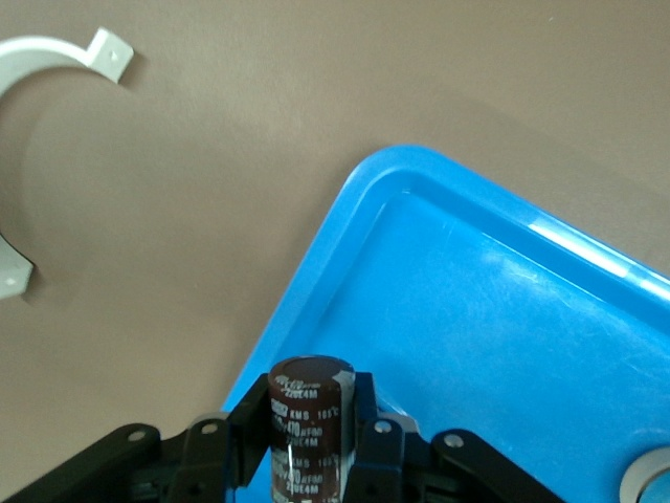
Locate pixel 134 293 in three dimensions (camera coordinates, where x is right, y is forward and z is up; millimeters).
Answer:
(-146, 289, -27)

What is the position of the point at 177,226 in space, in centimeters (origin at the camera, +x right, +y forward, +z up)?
(-11.1, 27.9, 2.0)

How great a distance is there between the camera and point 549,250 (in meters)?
0.22

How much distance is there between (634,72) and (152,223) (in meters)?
0.31

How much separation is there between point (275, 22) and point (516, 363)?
0.856 feet

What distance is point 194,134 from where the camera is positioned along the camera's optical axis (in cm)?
27.1

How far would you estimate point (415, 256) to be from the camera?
0.25m

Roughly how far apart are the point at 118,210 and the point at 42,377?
0.15 metres

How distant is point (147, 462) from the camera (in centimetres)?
10.4

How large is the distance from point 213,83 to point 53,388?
0.26 m

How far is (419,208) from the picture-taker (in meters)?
0.25

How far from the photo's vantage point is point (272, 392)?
13.6 centimetres

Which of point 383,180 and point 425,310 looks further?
point 425,310

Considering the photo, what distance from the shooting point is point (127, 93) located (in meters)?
0.28

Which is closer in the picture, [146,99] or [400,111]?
[400,111]

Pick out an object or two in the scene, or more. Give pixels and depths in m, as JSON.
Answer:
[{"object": "dark brown cylindrical capacitor", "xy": [311, 414], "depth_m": 0.129}]

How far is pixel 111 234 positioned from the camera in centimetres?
28.7

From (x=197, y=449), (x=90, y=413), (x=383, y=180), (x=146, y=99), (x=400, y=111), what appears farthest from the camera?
(x=90, y=413)
